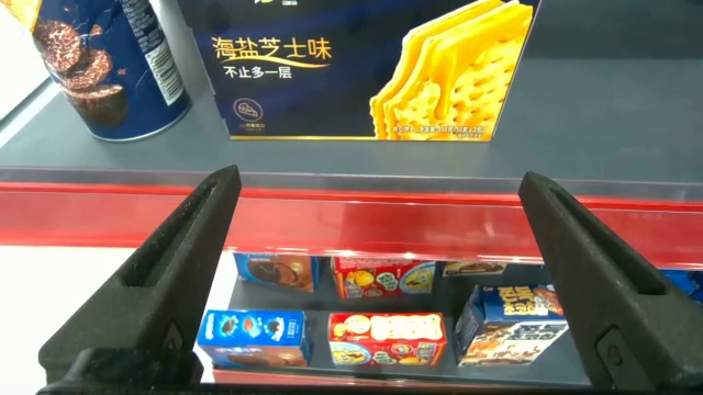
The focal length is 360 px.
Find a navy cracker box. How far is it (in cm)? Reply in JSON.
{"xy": [341, 69], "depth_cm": 18.0}
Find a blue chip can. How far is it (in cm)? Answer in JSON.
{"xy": [101, 42], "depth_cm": 17.9}
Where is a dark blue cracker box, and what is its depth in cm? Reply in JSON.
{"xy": [247, 338], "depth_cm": 45.7}
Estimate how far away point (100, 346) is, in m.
0.065
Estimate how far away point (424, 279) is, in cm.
53.2
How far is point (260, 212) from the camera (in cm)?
19.9
